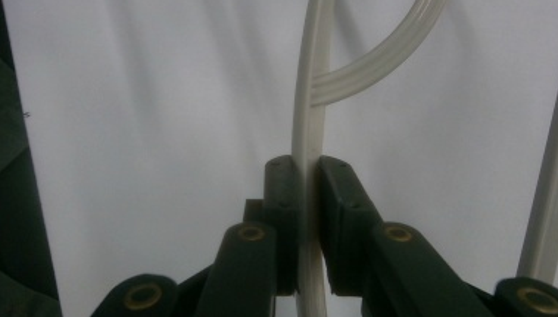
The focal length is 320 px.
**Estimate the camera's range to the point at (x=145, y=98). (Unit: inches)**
7.0

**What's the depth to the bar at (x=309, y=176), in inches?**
3.5

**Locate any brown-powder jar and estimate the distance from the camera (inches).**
no brown-powder jar in this image

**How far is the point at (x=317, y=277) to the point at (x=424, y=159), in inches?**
4.5

